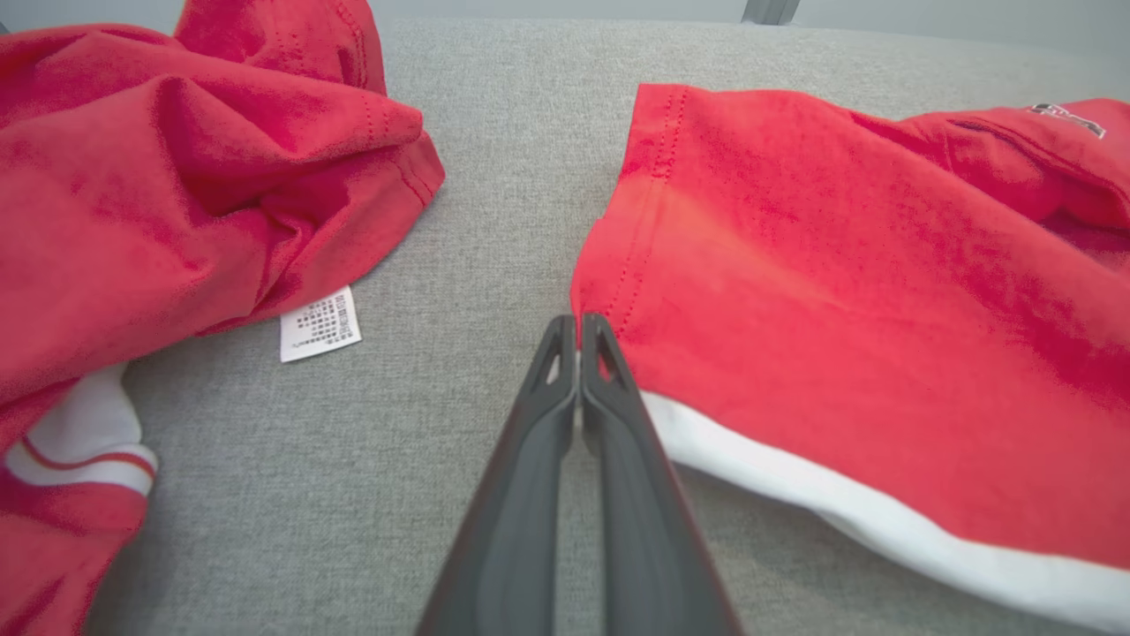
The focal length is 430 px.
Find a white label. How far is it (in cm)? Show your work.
Position in the image: (320, 325)
Endpoints: (281, 337), (355, 312)
Apparent span = √((355 - 281)² + (337 - 312)²) = 78 px
Real span ≈ 2.6 cm
Depth = focal length × real span / apparent span = 430 × 2.6 / 78 = 14.3 cm
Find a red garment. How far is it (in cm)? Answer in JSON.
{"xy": [222, 175], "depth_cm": 12.5}
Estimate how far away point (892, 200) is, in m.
0.147
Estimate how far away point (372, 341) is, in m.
0.151
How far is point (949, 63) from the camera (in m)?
0.278
